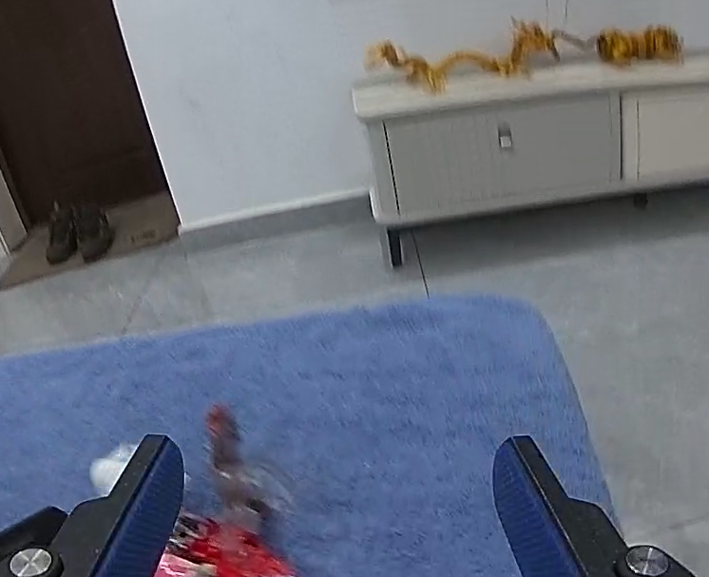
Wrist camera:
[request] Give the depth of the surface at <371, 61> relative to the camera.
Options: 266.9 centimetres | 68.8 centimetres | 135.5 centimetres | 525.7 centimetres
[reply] 135.5 centimetres
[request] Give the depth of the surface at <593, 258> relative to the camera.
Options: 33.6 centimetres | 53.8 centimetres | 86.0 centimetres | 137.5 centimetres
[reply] 137.5 centimetres
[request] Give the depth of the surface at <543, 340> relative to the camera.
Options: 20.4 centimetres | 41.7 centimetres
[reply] 41.7 centimetres
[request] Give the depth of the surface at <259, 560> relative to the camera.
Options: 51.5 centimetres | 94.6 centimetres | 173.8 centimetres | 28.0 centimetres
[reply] 28.0 centimetres
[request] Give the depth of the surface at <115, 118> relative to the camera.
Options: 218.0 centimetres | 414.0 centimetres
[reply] 218.0 centimetres
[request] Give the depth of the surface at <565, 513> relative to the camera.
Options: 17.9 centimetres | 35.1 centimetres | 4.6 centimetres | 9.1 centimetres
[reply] 9.1 centimetres
